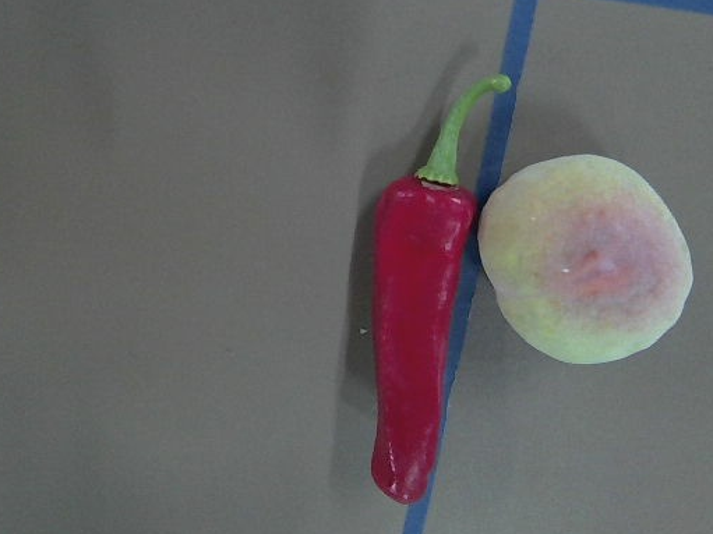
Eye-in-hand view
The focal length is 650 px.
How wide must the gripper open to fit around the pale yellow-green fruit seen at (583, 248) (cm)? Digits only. 6.8
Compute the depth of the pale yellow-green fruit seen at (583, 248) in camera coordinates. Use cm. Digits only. 22.7
